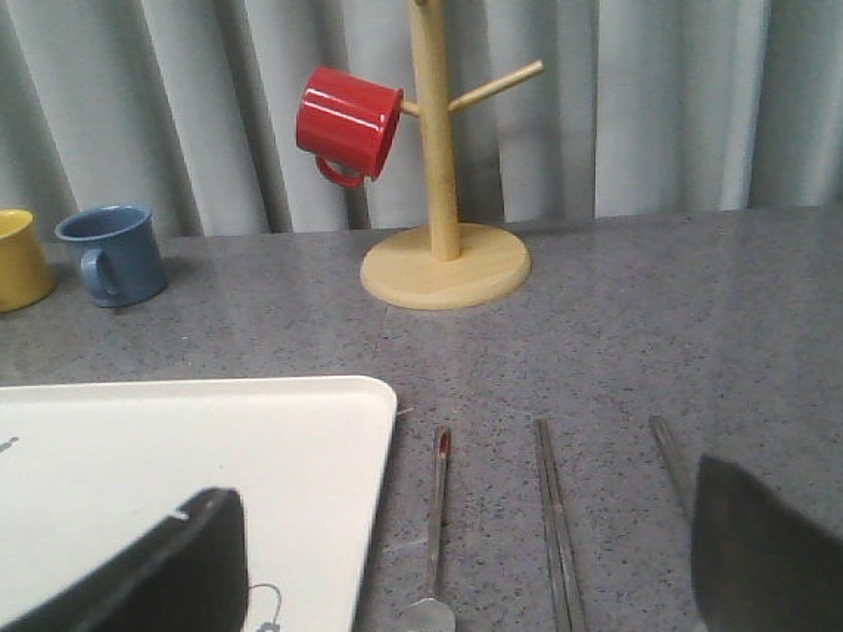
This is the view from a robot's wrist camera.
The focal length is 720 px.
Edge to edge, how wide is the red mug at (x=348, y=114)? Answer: Close to 7cm.
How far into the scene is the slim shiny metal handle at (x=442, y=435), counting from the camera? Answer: Roughly 45cm from the viewpoint.
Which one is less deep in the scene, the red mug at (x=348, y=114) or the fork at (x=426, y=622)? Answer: the fork
